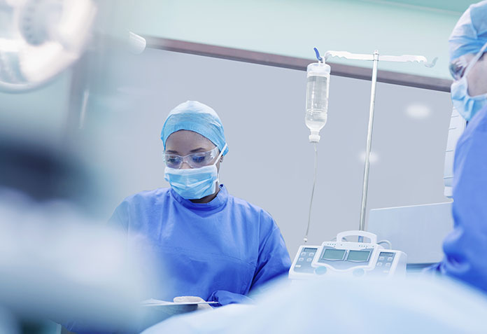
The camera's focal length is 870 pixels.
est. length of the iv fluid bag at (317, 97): 0.9 feet.
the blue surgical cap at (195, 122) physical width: 0.6 feet.
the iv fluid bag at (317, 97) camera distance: 9.9 feet.
